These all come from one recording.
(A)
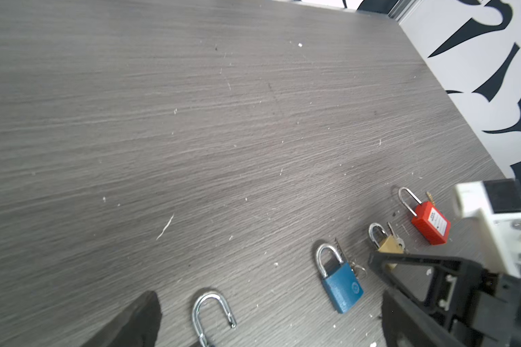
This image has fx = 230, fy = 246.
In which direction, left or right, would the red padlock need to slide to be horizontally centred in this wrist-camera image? left
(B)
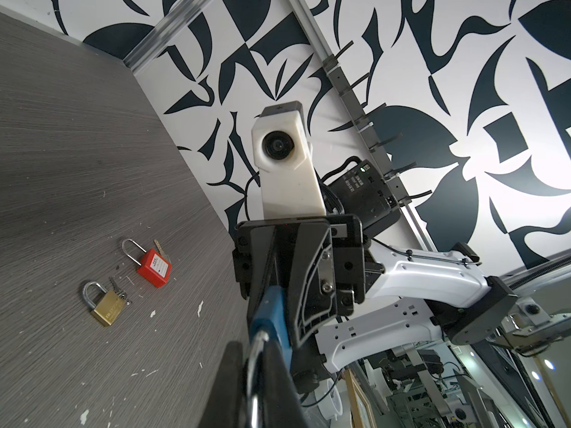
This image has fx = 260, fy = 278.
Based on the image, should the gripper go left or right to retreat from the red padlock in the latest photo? right
